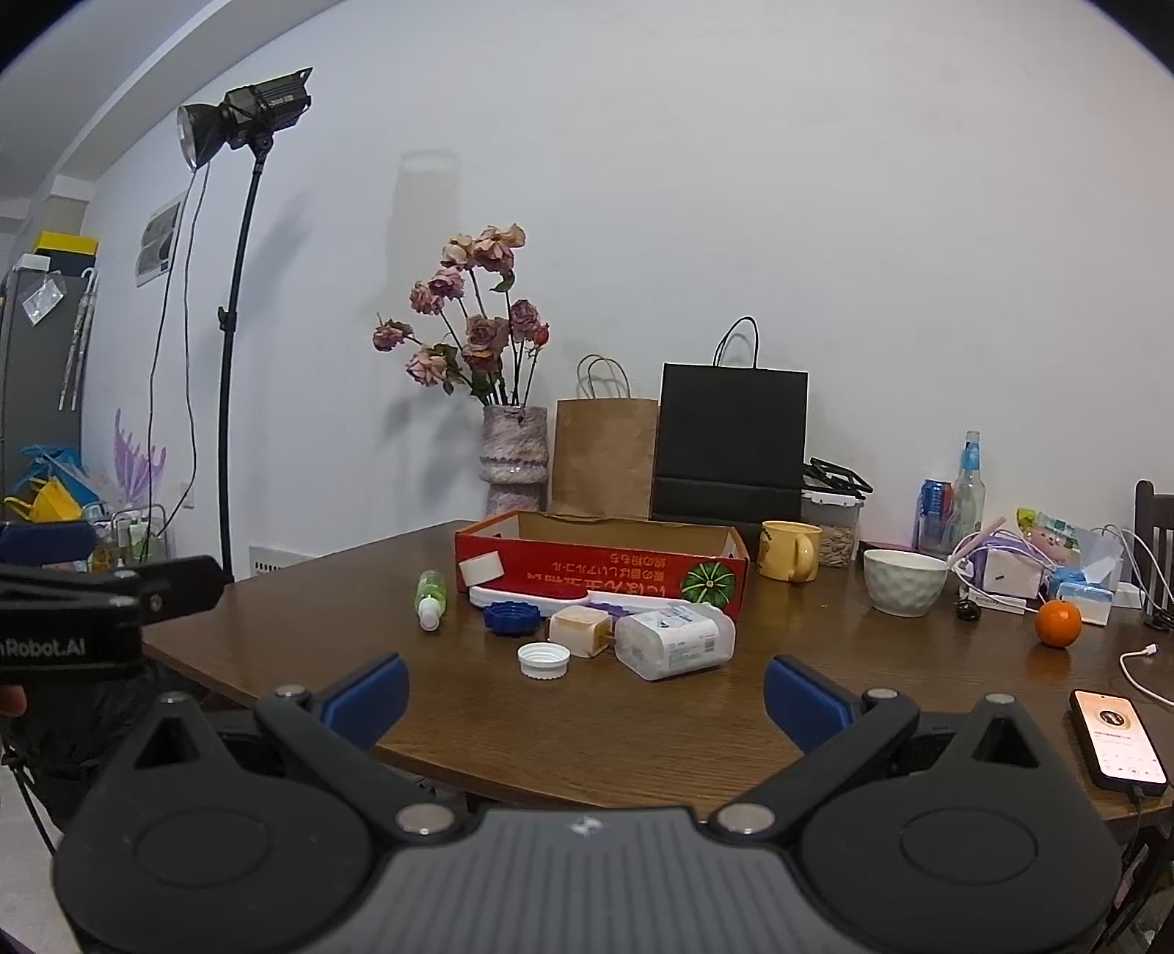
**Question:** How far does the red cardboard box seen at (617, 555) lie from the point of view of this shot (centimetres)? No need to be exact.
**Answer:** 59

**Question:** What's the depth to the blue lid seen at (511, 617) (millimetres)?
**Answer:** 503

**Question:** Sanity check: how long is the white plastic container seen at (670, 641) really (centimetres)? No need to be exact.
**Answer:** 10

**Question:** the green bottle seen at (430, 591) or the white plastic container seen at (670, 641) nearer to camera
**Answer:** white plastic container

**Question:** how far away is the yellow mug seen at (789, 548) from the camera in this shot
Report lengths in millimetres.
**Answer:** 761

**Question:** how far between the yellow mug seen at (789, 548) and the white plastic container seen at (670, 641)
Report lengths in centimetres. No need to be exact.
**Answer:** 41

